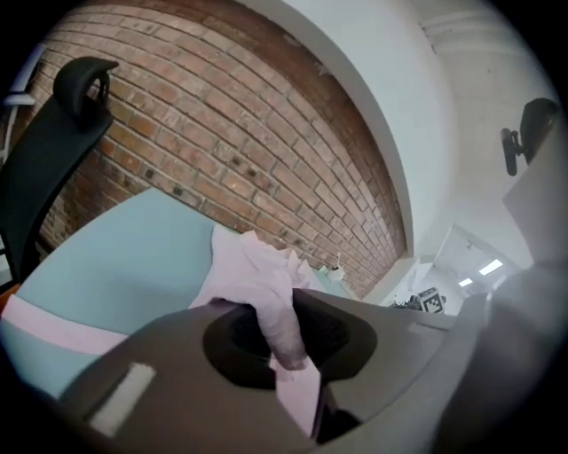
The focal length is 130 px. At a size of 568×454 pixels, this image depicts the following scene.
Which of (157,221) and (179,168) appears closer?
(157,221)

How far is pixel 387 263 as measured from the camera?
121.7cm

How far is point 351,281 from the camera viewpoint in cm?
102.5

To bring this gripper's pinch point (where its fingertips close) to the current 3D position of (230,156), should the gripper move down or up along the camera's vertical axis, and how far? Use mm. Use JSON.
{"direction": "up", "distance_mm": 262}

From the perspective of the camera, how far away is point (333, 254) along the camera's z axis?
2.449ft

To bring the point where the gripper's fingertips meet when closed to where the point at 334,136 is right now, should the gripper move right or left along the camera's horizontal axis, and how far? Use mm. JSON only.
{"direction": "right", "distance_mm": 191}

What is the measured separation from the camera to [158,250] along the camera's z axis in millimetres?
189

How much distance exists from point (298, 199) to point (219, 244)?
12.92 inches

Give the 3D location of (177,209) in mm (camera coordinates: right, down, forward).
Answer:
(-305, -44, 328)

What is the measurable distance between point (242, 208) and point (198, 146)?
24.2 centimetres

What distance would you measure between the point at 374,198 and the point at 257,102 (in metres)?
0.735

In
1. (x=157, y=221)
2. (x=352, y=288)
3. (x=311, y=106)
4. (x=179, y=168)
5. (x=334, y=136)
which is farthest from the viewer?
(x=352, y=288)

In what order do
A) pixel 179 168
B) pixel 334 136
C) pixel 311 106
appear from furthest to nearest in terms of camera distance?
1. pixel 334 136
2. pixel 311 106
3. pixel 179 168

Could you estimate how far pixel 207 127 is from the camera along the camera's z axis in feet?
1.001

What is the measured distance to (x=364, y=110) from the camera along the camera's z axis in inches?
14.22

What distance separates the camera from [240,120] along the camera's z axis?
0.328 meters

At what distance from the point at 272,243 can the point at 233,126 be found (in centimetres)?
44.6

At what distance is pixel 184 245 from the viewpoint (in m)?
0.250

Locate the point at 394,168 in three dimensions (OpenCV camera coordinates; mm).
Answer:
(540, -276, 507)

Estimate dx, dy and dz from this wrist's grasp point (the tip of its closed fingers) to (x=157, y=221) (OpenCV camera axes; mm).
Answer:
(-293, -62, 129)

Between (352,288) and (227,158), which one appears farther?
(352,288)

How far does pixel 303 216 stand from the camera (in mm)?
555

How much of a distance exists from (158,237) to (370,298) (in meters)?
1.999

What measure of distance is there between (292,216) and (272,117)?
0.363 m

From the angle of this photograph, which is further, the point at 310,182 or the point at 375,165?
the point at 375,165

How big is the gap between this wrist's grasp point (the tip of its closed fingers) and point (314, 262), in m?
0.644

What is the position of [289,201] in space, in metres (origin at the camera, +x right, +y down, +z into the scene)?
(0.027, -0.089, 0.502)
